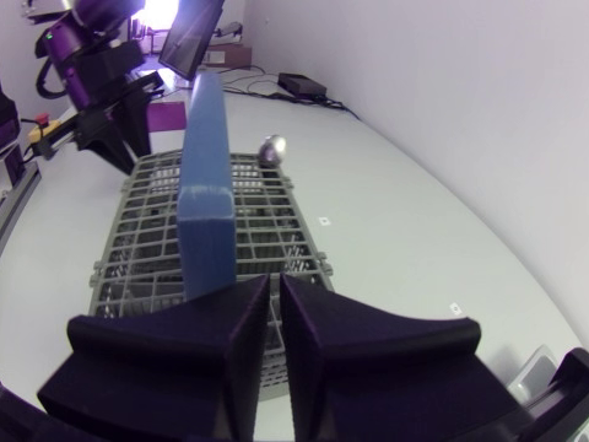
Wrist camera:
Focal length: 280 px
Q: hey which is further back, the spot at pixel x=320, y=58 or the spot at pixel x=354, y=199
1: the spot at pixel x=320, y=58 2: the spot at pixel x=354, y=199
A: 1: the spot at pixel x=320, y=58
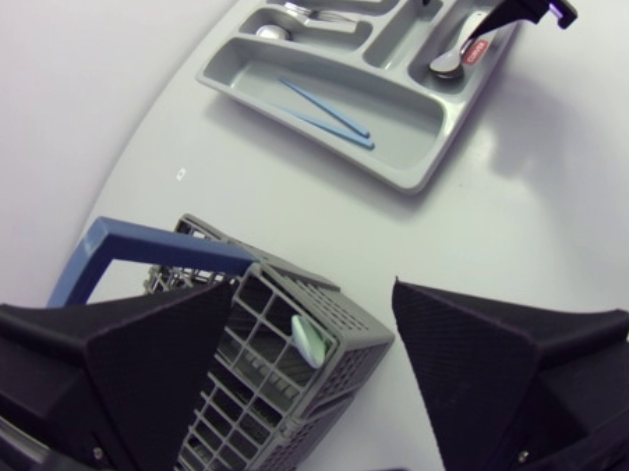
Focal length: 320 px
Q: hey which is further back, the spot at pixel x=335, y=353 or the spot at pixel x=370, y=25
1: the spot at pixel x=370, y=25 2: the spot at pixel x=335, y=353
A: 1: the spot at pixel x=370, y=25
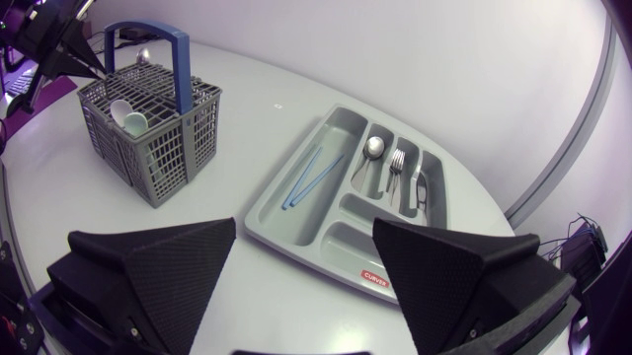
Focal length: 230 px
Q: hey which is further back, the spot at pixel x=306, y=21 or the spot at pixel x=183, y=103
1: the spot at pixel x=306, y=21 2: the spot at pixel x=183, y=103
A: 1: the spot at pixel x=306, y=21
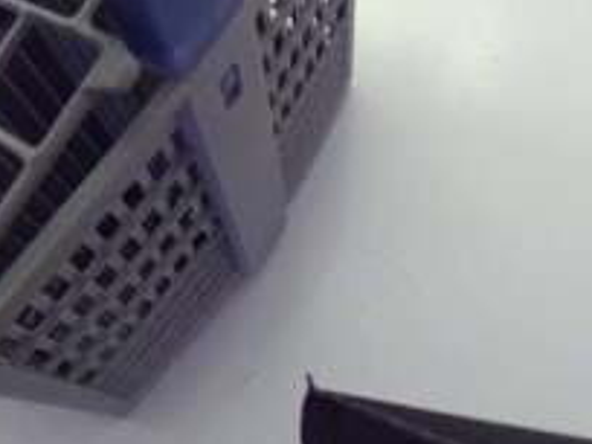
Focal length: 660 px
Q: hey which is further back, the spot at pixel x=340, y=123 or the spot at pixel x=265, y=213
1: the spot at pixel x=340, y=123 2: the spot at pixel x=265, y=213
A: 1: the spot at pixel x=340, y=123
